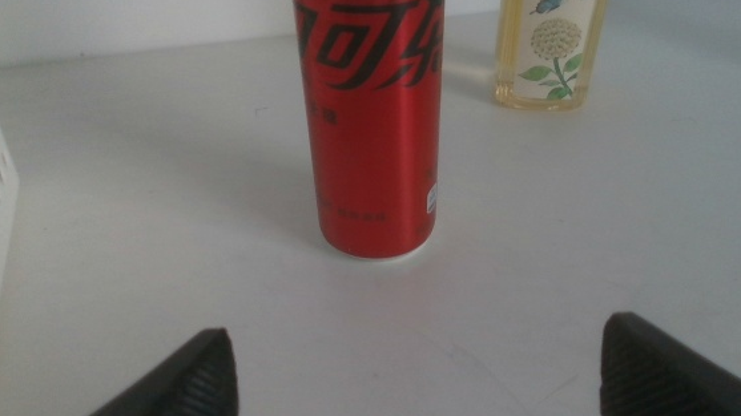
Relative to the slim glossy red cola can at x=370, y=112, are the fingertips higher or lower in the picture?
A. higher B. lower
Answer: B
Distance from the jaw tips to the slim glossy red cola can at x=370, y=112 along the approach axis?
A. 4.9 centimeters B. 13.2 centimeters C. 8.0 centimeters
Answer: B
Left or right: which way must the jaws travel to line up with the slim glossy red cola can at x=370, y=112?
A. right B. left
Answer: B
